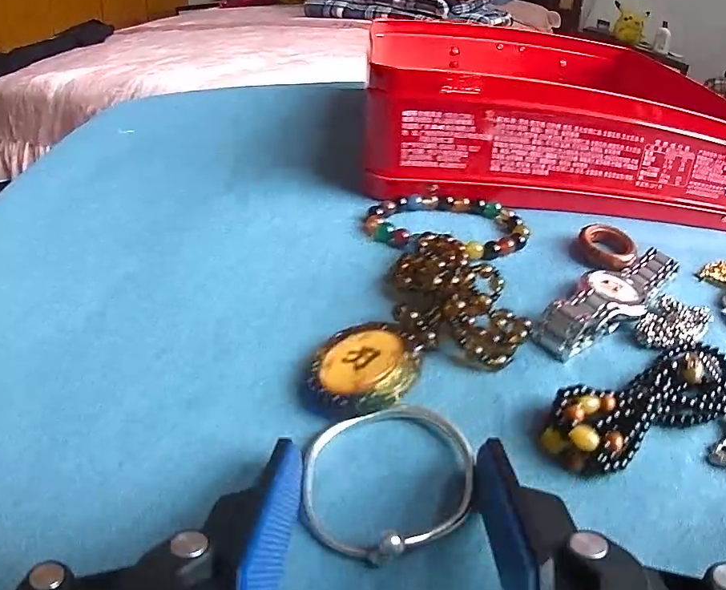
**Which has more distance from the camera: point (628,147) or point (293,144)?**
Point (293,144)

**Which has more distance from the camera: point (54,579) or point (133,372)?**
Point (133,372)

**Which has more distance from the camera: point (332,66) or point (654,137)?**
Point (332,66)

